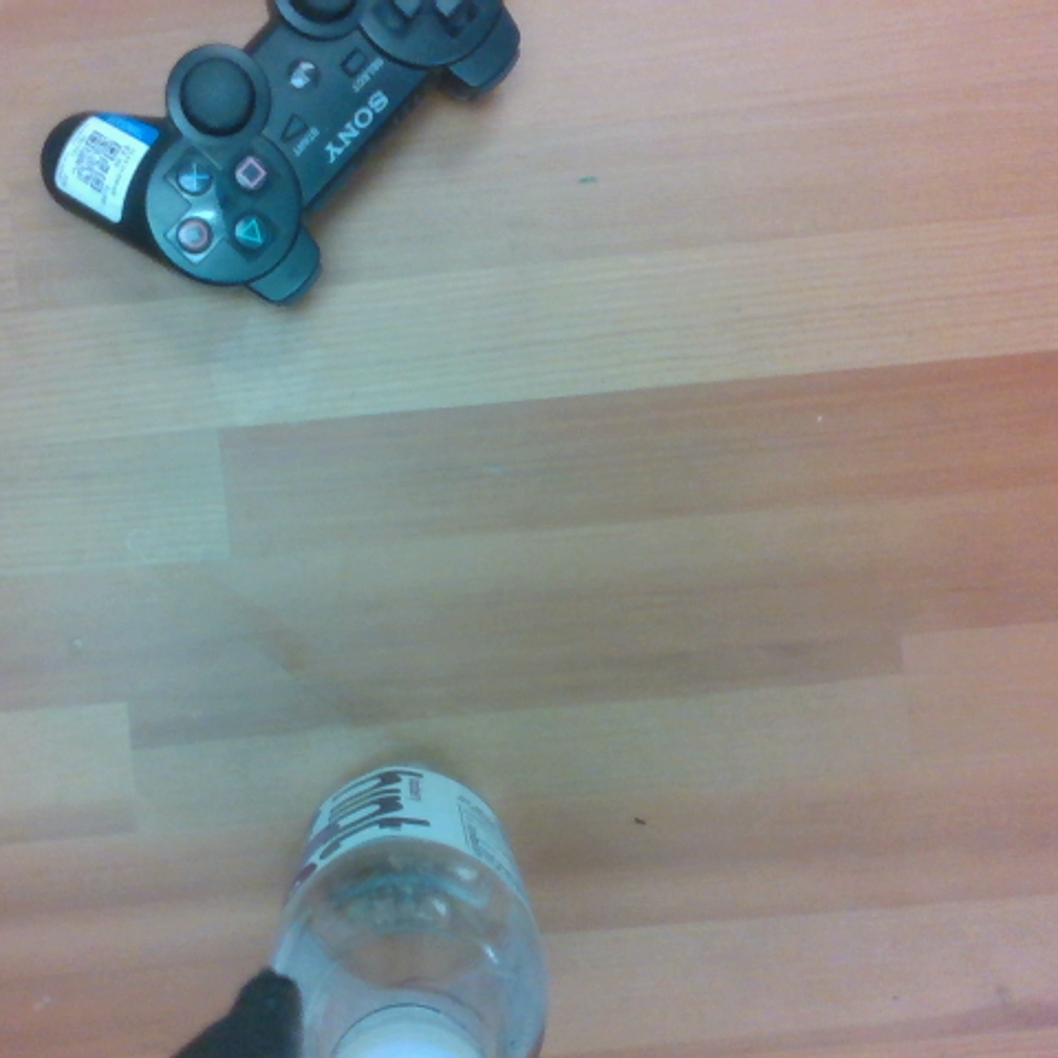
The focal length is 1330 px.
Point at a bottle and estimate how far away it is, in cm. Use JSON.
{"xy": [408, 948], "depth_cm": 27.9}
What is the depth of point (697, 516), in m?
0.431
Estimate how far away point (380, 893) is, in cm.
29.9
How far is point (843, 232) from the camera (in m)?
0.432
